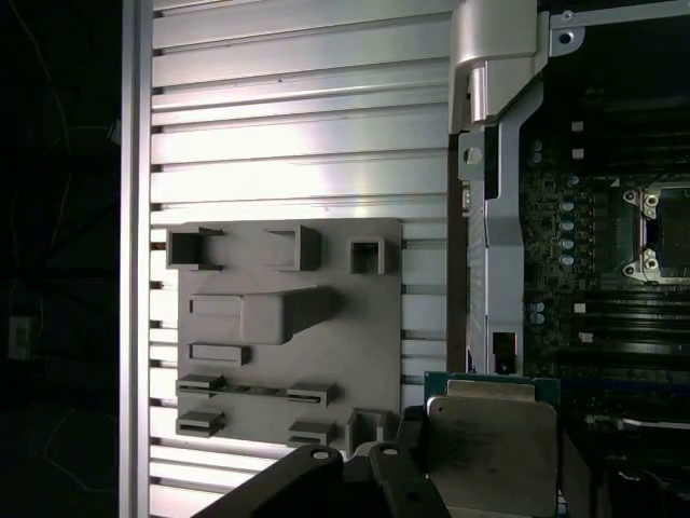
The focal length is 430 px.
Prompt: Tell me the distance from the viewpoint to the cpu seen at <492, 448>. I need it in millimetres.
Response: 152

Prompt: For the log: distance between the cpu seen at <492, 448> and point <326, 327>, in millimetres?
Response: 240

Prompt: Point <93, 482> — depth, in millimetres?
Response: 1338

Prompt: Please tell me the depth of point <453, 151> as seen from the camera. I need it in millimetres.
Response: 342

Prompt: What depth would a depth sensor at the camera report for point <329, 153>, in millimetres?
Response: 388

